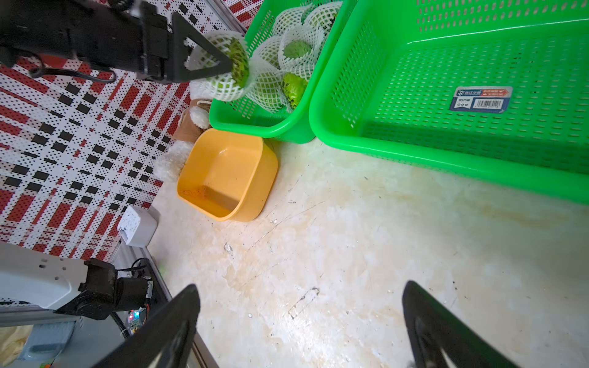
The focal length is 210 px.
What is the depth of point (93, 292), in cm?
37.6
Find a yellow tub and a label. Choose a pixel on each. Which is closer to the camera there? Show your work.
Yellow tub: at (228, 175), depth ≈ 48.4 cm
Label: at (487, 98), depth ≈ 25.0 cm
Compare the depths: 25.0 < 48.4
Answer: label
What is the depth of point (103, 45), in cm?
21.3
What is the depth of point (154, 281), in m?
0.485
